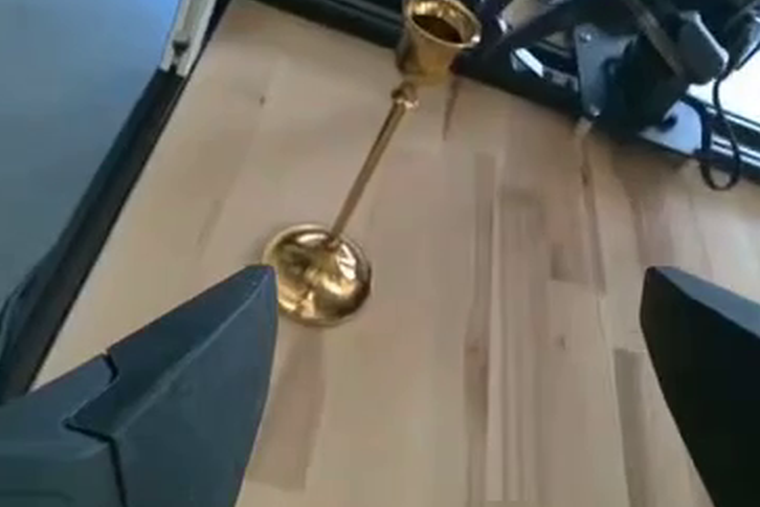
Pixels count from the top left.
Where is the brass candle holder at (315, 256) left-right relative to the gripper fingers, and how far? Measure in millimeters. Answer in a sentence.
The lateral move that lines the hand up with the brass candle holder at (315, 256) is 68 millimeters to the left.

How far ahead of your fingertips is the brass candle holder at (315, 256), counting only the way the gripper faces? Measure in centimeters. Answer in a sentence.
Moving straight along its axis, the tool tip reaches the level of the brass candle holder at (315, 256) after 26.6 centimeters.

